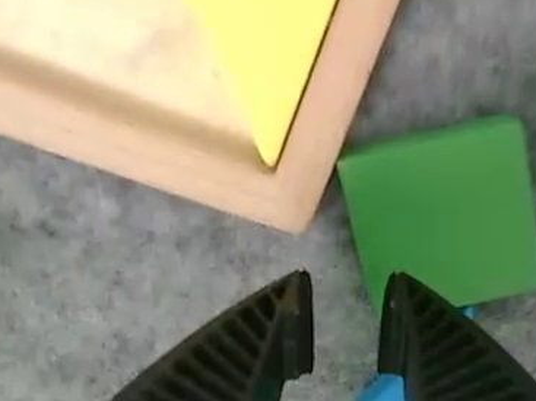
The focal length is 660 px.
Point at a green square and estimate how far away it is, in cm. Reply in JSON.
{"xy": [441, 212], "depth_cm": 12.7}
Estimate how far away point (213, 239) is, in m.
0.14
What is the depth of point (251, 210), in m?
0.13
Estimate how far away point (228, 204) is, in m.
0.12
